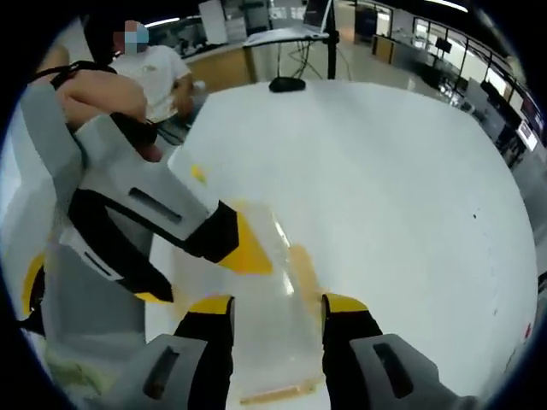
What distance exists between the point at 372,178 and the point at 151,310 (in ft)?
1.266

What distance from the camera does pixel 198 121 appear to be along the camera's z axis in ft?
1.246

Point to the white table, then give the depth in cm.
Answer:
(393, 189), 23.6 cm

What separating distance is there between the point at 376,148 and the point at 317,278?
0.815ft

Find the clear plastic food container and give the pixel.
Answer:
(269, 291)

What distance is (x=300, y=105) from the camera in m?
0.362

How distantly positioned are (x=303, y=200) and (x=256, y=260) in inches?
6.27

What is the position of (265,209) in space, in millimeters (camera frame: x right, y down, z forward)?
(-15, -1, 242)

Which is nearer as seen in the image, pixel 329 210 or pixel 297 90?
pixel 329 210

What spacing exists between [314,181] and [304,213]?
54 millimetres

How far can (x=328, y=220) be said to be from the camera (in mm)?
225

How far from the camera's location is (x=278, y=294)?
0.620 feet

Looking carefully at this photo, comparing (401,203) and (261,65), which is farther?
(261,65)

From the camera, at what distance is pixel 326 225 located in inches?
8.75

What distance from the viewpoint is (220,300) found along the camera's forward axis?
0.092 meters

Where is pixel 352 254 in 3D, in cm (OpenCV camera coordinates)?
(9.1, 5.3, 20.1)

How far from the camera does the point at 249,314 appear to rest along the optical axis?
0.180 meters

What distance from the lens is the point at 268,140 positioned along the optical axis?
307 mm

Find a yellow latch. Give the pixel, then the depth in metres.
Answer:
(303, 266), 0.201 metres

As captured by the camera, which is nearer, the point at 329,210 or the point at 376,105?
the point at 329,210
